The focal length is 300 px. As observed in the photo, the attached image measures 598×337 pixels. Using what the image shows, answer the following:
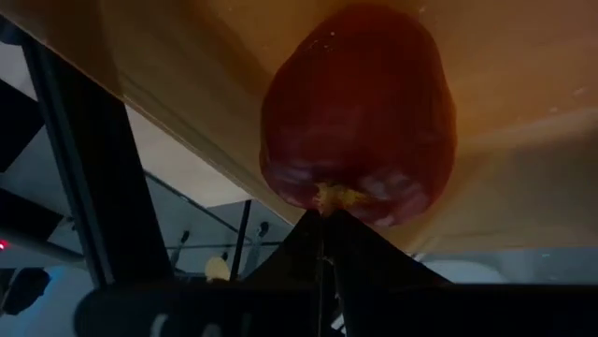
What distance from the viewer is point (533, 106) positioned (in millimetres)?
150

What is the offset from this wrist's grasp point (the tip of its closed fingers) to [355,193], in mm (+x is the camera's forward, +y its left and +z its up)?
(-10, -8, 12)

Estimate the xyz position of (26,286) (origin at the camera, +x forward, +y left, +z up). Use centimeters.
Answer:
(299.8, 274.5, -115.4)

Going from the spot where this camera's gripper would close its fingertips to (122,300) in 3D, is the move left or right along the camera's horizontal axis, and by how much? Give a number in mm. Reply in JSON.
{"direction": "left", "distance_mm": 30}

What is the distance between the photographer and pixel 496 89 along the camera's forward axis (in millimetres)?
145

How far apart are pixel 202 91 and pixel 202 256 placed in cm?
310.0

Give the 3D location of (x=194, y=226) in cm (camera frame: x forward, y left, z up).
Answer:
(268.7, 94.5, -48.6)

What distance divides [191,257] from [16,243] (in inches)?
109.87

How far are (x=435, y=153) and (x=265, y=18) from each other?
3.94 inches

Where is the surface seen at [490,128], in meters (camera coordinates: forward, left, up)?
(0.164, -0.103, 0.023)

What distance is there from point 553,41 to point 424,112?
0.079 m

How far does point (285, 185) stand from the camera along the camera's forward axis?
112 mm

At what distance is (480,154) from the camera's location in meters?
0.162

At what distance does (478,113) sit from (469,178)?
34 mm

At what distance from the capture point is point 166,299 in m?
0.034

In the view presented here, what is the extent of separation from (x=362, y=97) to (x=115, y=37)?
0.096 m

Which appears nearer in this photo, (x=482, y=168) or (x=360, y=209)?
(x=360, y=209)

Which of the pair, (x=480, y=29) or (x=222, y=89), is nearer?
(x=480, y=29)

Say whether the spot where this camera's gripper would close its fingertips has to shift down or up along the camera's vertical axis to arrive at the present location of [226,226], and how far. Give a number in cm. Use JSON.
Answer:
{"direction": "down", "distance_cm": 44.4}

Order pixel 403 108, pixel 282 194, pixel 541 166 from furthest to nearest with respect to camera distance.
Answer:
pixel 541 166
pixel 282 194
pixel 403 108

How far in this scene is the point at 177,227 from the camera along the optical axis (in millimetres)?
2791

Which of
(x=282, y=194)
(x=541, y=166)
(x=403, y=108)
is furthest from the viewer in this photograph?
(x=541, y=166)

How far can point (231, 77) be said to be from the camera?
0.156 metres

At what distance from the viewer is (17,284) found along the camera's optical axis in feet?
9.597

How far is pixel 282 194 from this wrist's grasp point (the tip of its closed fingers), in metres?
0.021

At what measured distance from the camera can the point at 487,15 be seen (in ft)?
0.399

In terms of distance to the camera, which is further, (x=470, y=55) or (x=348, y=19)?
(x=470, y=55)
